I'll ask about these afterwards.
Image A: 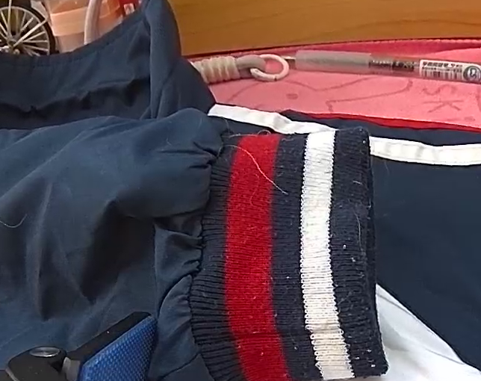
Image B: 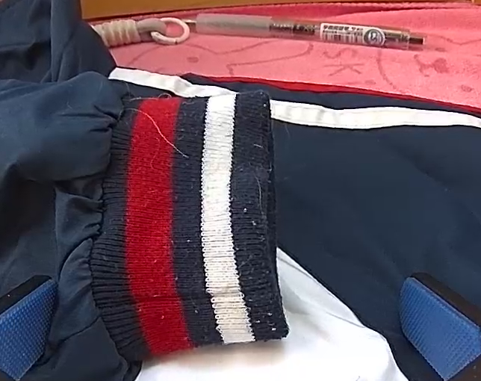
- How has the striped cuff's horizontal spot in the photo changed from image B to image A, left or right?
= right
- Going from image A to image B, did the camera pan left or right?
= right
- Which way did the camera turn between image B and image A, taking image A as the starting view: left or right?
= right
